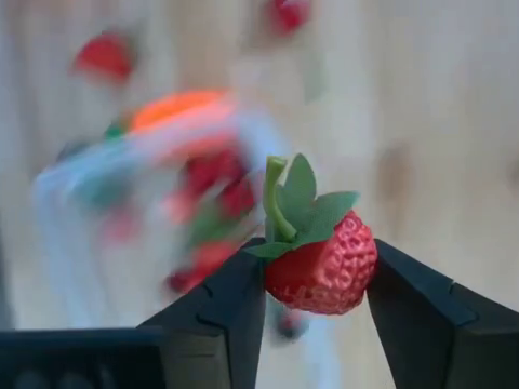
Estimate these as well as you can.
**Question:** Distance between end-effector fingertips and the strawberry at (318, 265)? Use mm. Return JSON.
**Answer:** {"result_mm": 25}

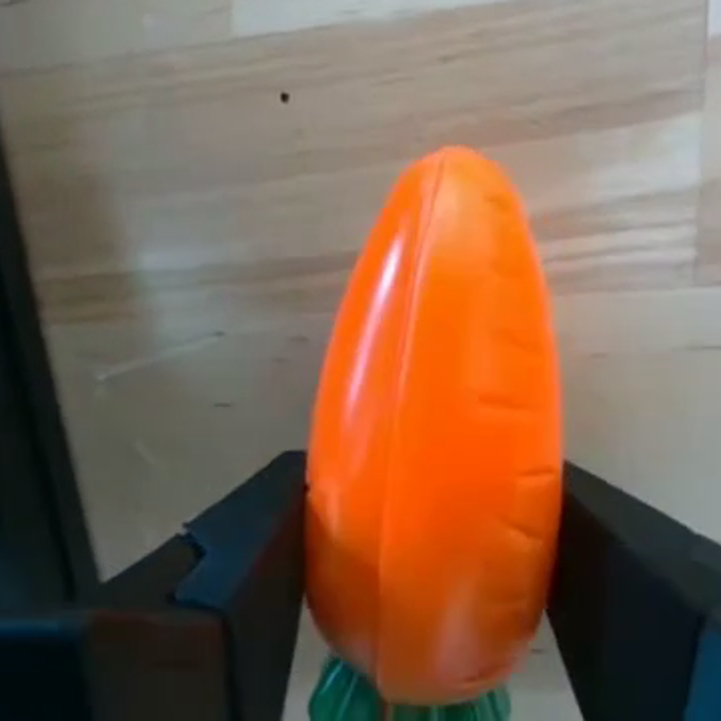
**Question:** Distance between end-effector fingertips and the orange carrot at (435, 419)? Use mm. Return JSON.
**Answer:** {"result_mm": 34}

